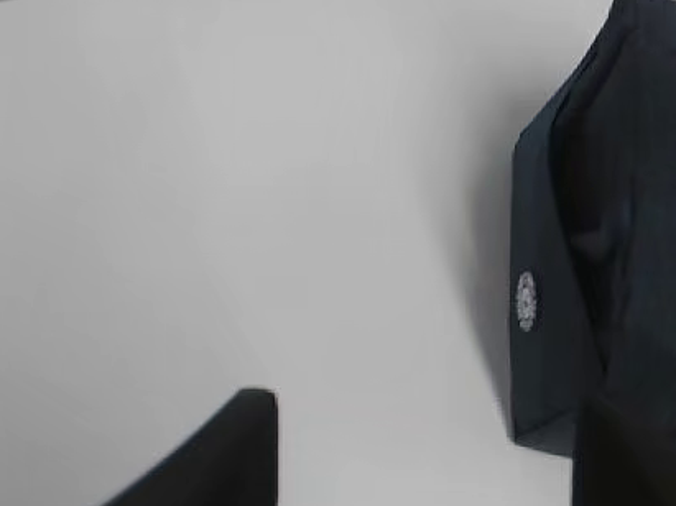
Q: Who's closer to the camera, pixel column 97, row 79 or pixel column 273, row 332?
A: It's pixel column 273, row 332.
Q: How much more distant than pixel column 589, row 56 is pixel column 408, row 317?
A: Just about 0.083 m.
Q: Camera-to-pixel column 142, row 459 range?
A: About 0.473 m.
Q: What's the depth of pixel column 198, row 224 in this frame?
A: It's roughly 0.546 m from the lens.
